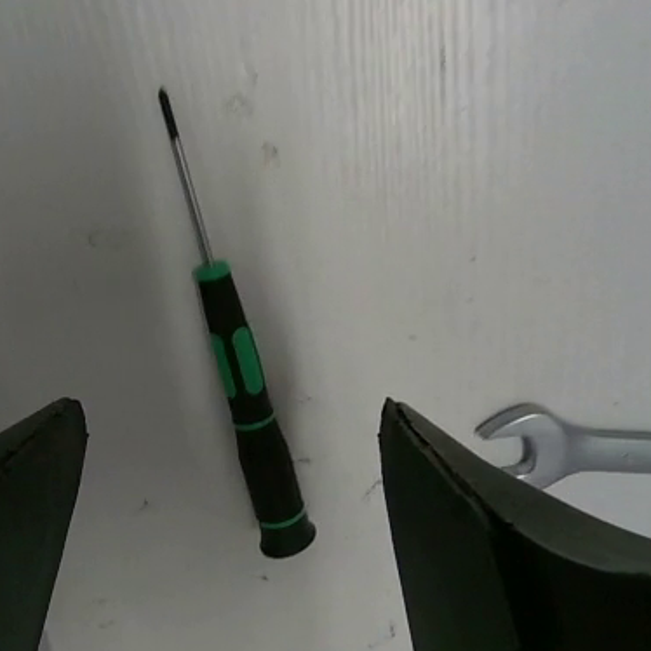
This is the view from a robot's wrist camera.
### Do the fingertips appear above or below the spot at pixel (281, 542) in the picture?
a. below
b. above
b. above

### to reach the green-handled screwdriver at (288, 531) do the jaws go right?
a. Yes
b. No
a. Yes

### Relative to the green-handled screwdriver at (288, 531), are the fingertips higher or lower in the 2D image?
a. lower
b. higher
b. higher

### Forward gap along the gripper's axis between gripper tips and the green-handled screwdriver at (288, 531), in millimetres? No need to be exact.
8 mm

